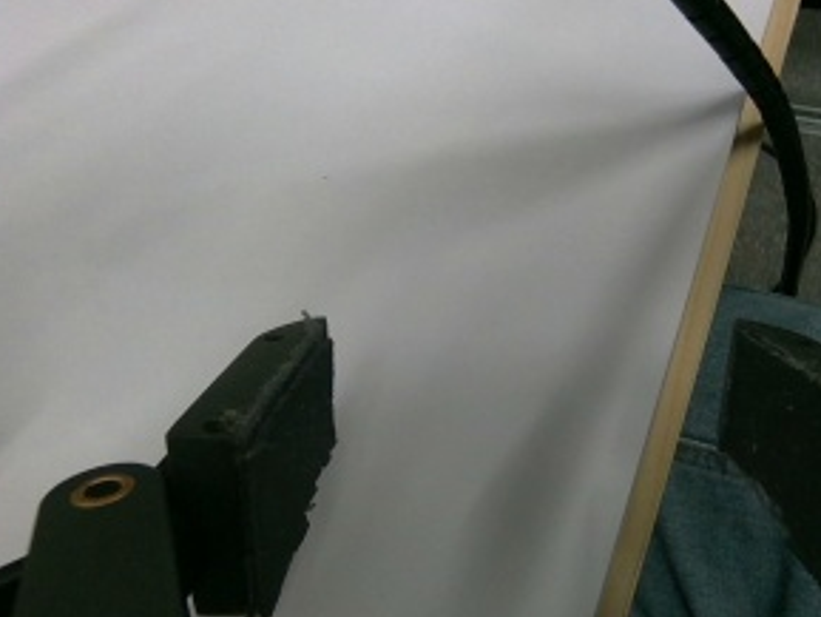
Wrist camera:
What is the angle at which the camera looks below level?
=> Around 49°.
